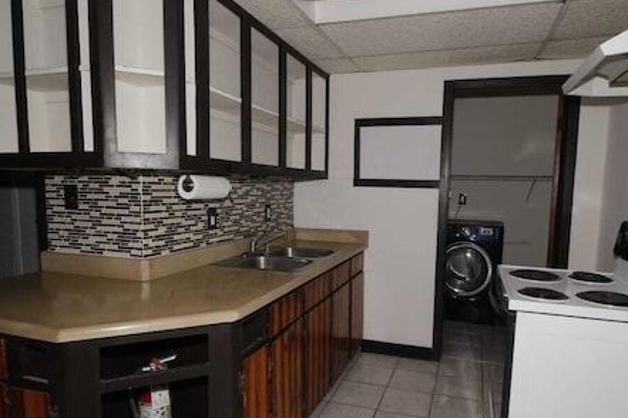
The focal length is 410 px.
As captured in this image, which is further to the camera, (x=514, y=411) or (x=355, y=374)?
(x=355, y=374)

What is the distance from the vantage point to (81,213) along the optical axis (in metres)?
2.08

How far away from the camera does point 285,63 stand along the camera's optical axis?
2.47 metres

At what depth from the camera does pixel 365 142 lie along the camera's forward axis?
10.4 feet

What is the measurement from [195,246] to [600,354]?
1.92 meters

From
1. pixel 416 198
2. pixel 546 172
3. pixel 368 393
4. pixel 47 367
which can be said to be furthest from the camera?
pixel 546 172

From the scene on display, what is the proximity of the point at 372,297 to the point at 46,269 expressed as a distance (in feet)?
7.06

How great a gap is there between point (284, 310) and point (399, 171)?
165 cm

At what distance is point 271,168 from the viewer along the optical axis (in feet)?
7.74

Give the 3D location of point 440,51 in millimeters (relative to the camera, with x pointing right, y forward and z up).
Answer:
(810, 2589, 993)

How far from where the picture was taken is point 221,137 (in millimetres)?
1960

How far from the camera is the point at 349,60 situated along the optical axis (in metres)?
2.85

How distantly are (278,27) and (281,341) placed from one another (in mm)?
1661

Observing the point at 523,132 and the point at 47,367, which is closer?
the point at 47,367

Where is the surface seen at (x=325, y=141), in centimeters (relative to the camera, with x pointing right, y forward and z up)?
(10, 321, 52)

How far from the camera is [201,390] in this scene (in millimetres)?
1944

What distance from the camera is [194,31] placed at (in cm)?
171

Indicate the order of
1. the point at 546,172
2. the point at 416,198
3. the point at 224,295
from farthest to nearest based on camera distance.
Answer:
the point at 546,172
the point at 416,198
the point at 224,295

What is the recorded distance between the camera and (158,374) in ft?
4.69

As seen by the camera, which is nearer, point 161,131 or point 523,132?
point 161,131

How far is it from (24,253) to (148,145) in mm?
2017

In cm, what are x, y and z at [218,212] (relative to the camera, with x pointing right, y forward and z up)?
(-56, 247, -3)

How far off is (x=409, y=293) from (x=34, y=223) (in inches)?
111
